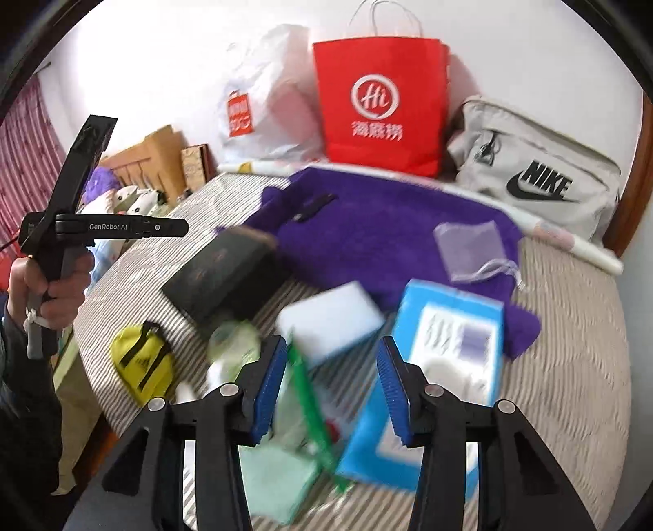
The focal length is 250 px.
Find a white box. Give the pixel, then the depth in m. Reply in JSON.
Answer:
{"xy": [331, 319], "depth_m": 0.209}

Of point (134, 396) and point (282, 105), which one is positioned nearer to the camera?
point (134, 396)

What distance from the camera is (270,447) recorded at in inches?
6.05

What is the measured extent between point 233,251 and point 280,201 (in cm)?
14.5

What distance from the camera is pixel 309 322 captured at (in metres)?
0.201

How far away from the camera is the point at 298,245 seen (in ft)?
1.083

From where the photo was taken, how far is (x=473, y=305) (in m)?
0.179

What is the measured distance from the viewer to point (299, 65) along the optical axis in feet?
1.182

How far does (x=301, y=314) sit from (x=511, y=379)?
0.213 m

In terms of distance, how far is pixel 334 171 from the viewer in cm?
40.4

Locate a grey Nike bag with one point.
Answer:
(538,176)

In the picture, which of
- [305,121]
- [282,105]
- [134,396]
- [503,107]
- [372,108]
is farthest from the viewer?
[305,121]

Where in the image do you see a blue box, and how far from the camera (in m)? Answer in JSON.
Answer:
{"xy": [436, 367], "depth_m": 0.151}

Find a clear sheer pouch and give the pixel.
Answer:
(469,248)

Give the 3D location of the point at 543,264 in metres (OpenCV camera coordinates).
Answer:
(0.312, -0.020, 0.274)

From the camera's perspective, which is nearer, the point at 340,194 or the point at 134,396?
the point at 134,396

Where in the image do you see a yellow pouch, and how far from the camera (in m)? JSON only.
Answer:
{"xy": [141, 364], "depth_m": 0.213}

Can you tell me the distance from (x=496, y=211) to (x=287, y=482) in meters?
0.405

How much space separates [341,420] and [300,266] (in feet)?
0.526

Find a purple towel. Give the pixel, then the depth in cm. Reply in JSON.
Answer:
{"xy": [388, 229], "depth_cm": 33.7}

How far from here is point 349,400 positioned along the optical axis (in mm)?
199

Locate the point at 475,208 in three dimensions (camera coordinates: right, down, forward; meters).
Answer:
(0.211, -0.102, 0.317)

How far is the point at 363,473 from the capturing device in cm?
11.3
